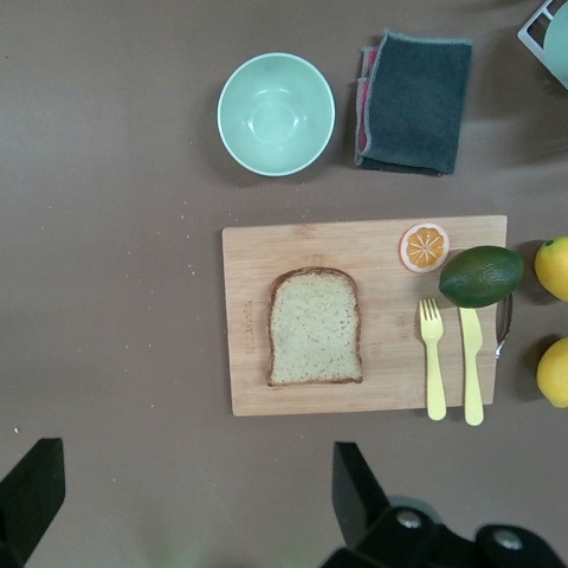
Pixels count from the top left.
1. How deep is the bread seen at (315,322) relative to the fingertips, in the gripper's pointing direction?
about 0.385 metres
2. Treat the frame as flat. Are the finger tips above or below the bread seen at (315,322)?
below
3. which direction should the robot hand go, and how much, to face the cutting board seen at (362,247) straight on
right 0.166 metres, then up 0.061 metres
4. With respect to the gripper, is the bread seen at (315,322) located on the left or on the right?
right
